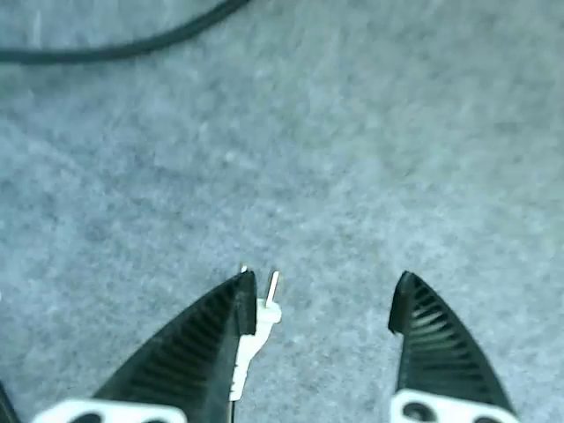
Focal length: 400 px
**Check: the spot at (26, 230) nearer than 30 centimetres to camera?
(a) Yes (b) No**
a

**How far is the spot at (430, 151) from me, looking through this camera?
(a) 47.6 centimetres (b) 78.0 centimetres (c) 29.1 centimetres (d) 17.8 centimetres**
d

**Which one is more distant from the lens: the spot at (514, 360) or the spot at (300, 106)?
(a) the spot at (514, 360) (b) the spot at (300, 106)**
a

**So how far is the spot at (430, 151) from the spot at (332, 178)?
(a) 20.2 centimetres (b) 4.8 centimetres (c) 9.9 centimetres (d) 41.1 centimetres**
b

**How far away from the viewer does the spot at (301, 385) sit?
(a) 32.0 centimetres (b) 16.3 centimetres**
b

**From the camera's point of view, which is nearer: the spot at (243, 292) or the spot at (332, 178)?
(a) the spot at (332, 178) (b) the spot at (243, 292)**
b

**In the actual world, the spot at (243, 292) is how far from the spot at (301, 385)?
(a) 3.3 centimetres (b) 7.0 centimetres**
b

